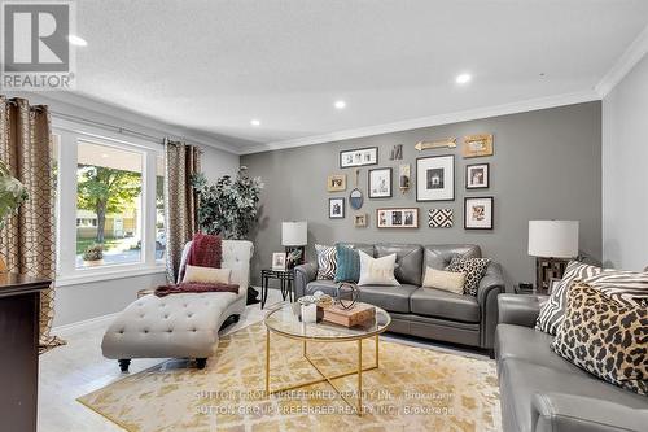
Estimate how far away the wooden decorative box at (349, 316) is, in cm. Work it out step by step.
Opposite edges: (323, 317), (376, 314)
Real size ≈ 37.1 cm
Size in the image = √((376 − 323)² + (317 − 314)²) = 53 px
Focal length ≈ 320 px
Distance from the camera = focal length × real size / size in the image = 320 × 37.1 / 53 = 224.0 cm
